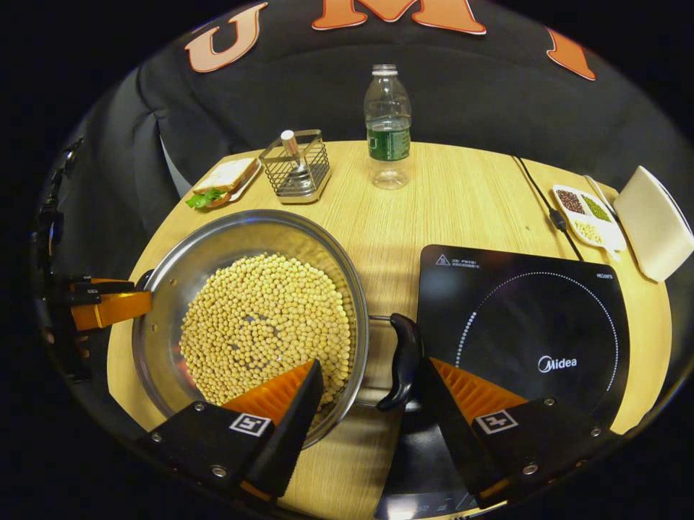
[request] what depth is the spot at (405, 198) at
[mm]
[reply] About 311 mm.
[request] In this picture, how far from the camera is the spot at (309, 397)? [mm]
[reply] About 104 mm.
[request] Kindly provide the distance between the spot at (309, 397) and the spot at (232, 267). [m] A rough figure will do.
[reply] About 0.19 m.
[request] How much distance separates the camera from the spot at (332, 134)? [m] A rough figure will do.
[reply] About 0.50 m.
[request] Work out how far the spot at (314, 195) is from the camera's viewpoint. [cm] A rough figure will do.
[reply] About 32 cm.
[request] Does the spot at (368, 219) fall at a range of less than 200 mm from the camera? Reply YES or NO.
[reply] NO.
